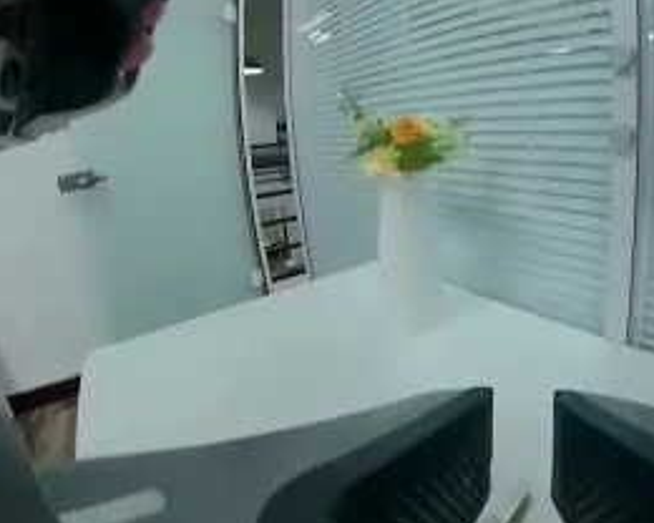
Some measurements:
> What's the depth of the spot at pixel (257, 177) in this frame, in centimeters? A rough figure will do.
244 centimeters
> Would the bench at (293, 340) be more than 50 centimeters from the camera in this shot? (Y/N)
Y
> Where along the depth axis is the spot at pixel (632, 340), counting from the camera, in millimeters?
385 millimeters
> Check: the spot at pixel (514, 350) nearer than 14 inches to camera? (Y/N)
N
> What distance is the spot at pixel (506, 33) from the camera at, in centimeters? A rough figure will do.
47 centimeters
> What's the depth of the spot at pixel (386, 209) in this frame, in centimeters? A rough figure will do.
53 centimeters
